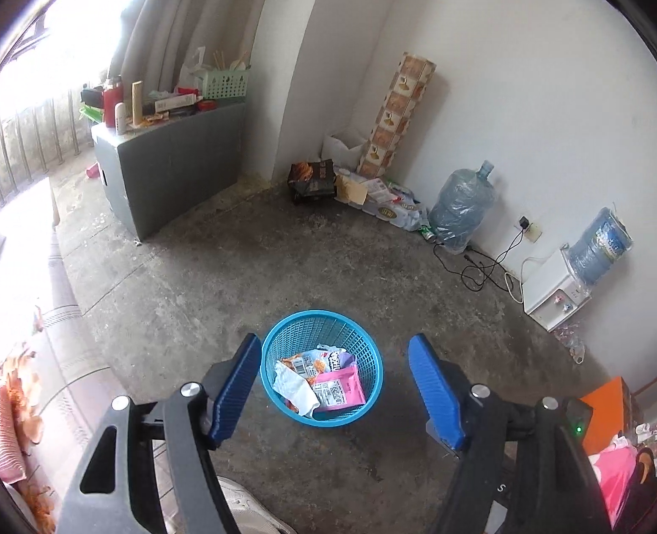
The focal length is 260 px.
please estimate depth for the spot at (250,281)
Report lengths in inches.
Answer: 31.7 inches
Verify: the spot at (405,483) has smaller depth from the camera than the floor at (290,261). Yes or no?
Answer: Yes
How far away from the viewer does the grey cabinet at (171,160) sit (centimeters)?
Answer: 71.3 centimeters
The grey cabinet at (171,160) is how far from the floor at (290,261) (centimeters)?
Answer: 55.9 centimeters
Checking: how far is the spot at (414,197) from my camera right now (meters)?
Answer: 1.388 meters
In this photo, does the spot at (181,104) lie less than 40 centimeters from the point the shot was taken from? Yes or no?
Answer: No
